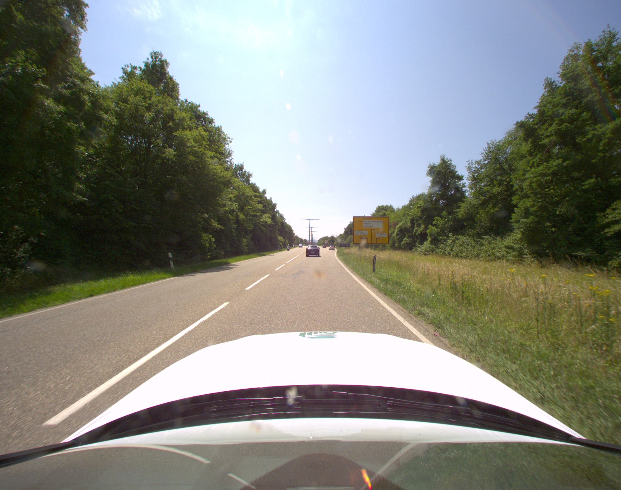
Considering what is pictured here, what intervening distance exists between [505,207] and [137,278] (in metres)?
32.0

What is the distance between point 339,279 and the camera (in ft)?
34.0

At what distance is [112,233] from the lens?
13.6 m

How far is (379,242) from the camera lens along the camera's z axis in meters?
26.2

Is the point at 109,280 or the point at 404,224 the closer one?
the point at 109,280

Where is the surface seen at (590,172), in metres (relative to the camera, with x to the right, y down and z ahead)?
(18.50, -4.74, 15.61)

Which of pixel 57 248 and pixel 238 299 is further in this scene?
pixel 57 248

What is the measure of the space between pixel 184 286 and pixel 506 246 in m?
26.1

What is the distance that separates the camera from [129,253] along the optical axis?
47.3ft

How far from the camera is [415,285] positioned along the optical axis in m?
8.61

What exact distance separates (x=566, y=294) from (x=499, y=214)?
28336 millimetres

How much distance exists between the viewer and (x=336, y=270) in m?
14.0

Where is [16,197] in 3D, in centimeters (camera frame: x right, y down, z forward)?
(-979, -149, 763)

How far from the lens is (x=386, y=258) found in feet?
52.0

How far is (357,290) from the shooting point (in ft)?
25.5

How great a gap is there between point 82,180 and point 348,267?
1425 centimetres

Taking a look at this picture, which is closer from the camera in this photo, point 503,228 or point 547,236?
point 547,236

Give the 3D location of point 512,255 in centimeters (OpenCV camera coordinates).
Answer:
(1727, 101, 2033)

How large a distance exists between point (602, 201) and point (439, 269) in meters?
18.2

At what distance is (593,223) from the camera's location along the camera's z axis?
1441 cm

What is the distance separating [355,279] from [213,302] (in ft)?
19.6

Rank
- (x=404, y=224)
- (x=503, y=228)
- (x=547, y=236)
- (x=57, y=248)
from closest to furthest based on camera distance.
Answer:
(x=57, y=248), (x=547, y=236), (x=503, y=228), (x=404, y=224)

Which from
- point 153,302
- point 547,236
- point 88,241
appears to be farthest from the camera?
point 547,236
